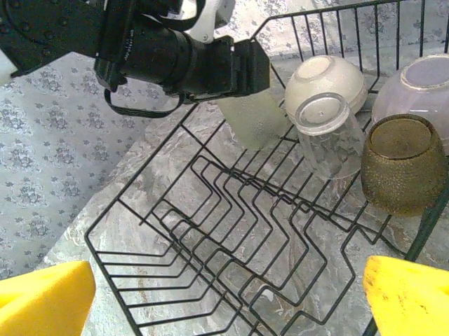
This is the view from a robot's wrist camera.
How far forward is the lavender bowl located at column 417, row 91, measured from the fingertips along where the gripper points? 19.7cm from the fingertips.
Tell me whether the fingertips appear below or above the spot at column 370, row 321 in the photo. The fingertips appear above the spot at column 370, row 321 in the photo.
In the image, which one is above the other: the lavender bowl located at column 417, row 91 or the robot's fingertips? The lavender bowl located at column 417, row 91 appears above the robot's fingertips in the image.
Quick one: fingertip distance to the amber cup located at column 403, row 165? Something like 19.2cm.
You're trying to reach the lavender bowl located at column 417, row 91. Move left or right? Right for the lavender bowl located at column 417, row 91.
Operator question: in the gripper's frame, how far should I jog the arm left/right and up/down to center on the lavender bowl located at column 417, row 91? Move the gripper 18.5cm to the right and 2.8cm up.
